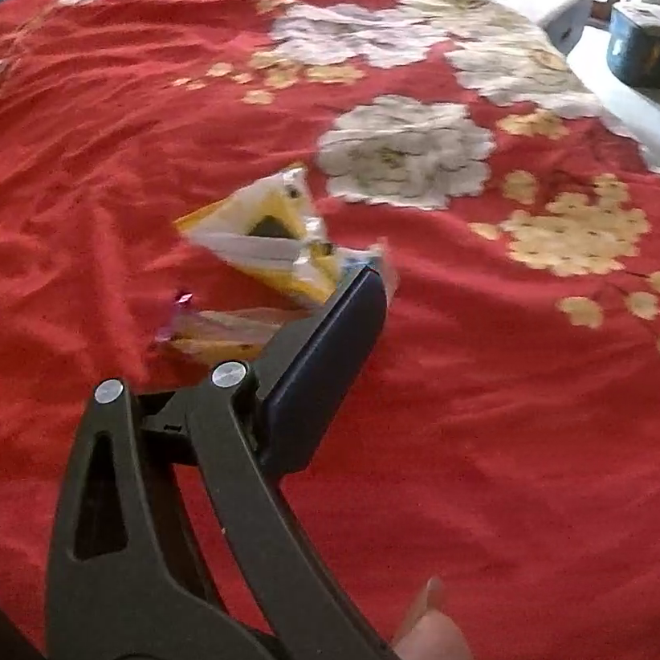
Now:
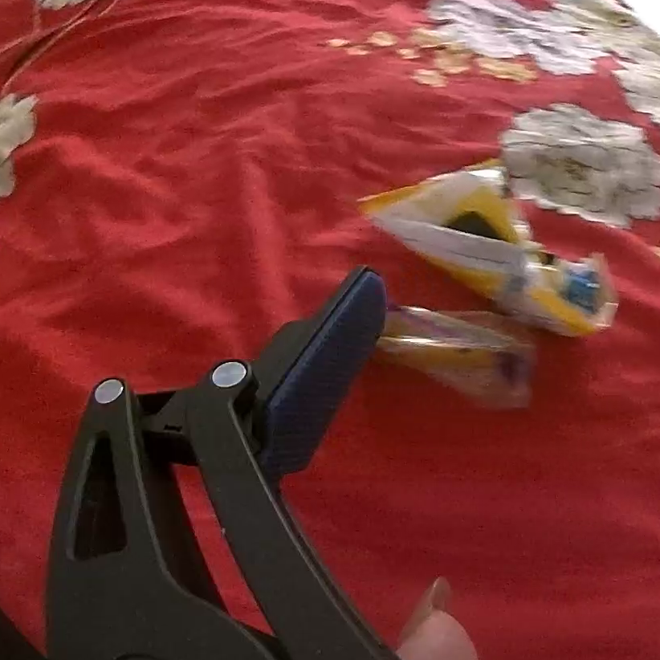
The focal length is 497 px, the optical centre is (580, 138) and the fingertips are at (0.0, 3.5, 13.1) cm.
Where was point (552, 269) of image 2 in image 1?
[329, 259]
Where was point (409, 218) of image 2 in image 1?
[216, 231]
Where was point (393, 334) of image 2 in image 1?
[189, 336]
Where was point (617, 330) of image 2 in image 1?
[416, 313]
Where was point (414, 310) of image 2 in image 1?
[207, 313]
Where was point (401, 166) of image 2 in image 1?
[225, 185]
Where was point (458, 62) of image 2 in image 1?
[289, 76]
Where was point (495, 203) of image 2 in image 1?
[284, 204]
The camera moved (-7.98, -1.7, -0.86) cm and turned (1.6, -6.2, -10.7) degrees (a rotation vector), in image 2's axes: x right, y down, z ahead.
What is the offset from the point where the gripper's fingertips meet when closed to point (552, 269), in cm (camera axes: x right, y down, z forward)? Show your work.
Same point in image 1: (329, 259)
Lens distortion: too large to triangulate
Estimated depth ≈ 19.8 cm
Right of the camera ≈ -1.1 cm
Down from the camera ≈ 5.4 cm
Offset = (right, down, depth) − fingertips = (-1.1, 5.4, 19.8) − (0.0, 3.5, 13.1) = (-1.1, 1.9, 6.7) cm
Is that point where the fingertips would close? no
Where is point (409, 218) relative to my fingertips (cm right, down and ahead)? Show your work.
Same point in image 1: (216, 231)
Lens distortion: too large to triangulate
Estimated depth ≈ 20.7 cm
Right of the camera ≈ -7.5 cm
Down from the camera ≈ 3.5 cm
Offset = (right, down, depth) − fingertips = (-7.5, 3.5, 20.7) − (0.0, 3.5, 13.1) = (-7.5, 0.0, 7.6) cm
Is that point where the fingertips would close? no
